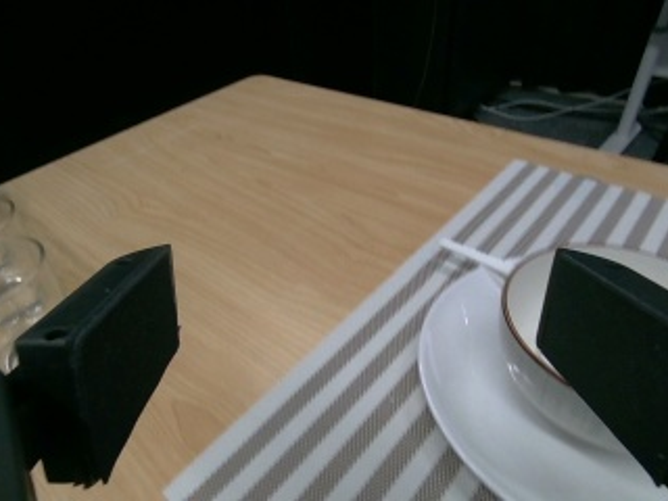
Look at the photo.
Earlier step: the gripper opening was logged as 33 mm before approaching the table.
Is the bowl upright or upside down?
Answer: The bowl is upright.
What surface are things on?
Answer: A light wood-grain table.
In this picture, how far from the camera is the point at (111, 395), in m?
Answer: ~0.069 m
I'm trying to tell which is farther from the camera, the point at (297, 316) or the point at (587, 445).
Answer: the point at (297, 316)
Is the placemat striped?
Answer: Yes, it has stripes.
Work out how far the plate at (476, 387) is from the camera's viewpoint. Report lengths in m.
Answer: ~0.278 m
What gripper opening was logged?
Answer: The logged gripper opening was 33 mm.
